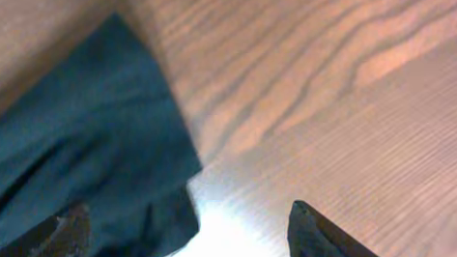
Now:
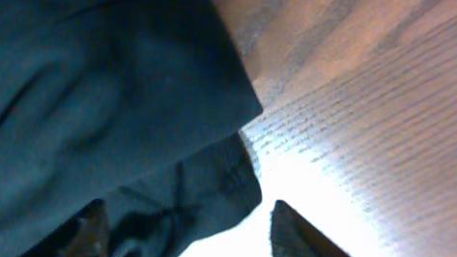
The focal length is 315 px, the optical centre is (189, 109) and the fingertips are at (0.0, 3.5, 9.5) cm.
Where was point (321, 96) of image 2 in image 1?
[234, 162]
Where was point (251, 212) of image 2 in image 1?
[193, 237]
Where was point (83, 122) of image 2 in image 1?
[89, 175]
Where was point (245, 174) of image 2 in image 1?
[190, 212]
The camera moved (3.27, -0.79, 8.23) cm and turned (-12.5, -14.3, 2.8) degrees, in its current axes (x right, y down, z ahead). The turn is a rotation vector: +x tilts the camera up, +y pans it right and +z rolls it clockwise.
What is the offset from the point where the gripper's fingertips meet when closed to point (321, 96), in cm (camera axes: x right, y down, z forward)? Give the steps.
Match in image 1: (234, 162)
Lens distortion: small
With the camera's turn undone = (234, 162) rotated by (12.5, 14.3, -2.8) degrees = (319, 89)
Parallax in y = 89 − 96 = -7 px, too small to triangulate
Depth by eye ≈ 13.3 cm
Right of the camera = (x − centre x) × depth / focal length = (321 − 189) × 13.3 / 315 = 5.6 cm
Down from the camera = (y − centre y) × depth / focal length = (96 − 109) × 13.3 / 315 = -0.5 cm
Offset = (right, down, depth) − fingertips = (5.6, -0.5, 13.3) − (0.0, 3.5, 9.5) = (5.6, -4.0, 3.8) cm
Between the fingers? no
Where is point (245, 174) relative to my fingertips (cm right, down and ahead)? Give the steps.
Match in image 1: (190, 212)
Lens distortion: small
With the camera's turn undone = (190, 212) rotated by (12.5, 14.3, -2.8) degrees = (272, 140)
Parallax in y = 140 − 174 = -34 px
Pixels from centre = 140 − 109 = 31 px
Depth = (focal length × move down − pixels from centre × move ahead) / parallax = (315 × (-0.79) − 31 × 8.23) / (-34) = (-248.85 − 255.13) / (-34) = -503.98 / (-34) = 14.8 cm
Right of the camera = (x − centre x) × depth / focal length = (245 − 189) × 14.8 / 315 = 2.6 cm
Down from the camera = (y − centre y) × depth / focal length = (174 − 109) × 14.8 / 315 = 3.1 cm
Offset = (right, down, depth) − fingertips = (2.6, 3.1, 14.8) − (0.0, 3.5, 9.5) = (2.6, -0.4, 5.3) cm
Between the fingers? no
